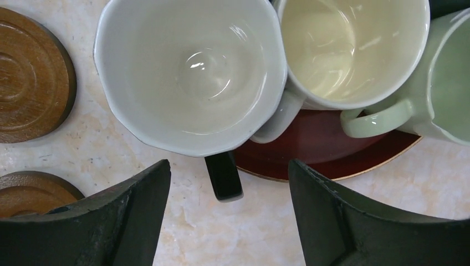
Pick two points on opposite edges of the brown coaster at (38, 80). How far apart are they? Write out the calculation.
Real size ≈ 9.3 cm
Opposite edges: (38, 23), (38, 137)
Apparent size = 137 - 23 = 114 px
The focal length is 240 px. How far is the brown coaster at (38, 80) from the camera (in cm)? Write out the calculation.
Distance = focal length * real size / apparent size = 240 * 9.3 / 114 = 19.6 cm
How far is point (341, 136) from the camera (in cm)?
23.6
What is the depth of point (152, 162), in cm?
22.9
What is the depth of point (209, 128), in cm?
12.1
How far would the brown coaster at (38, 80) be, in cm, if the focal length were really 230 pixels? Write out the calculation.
Distance = focal length * real size / apparent size = 230 * 9.3 / 114 = 18.8 cm
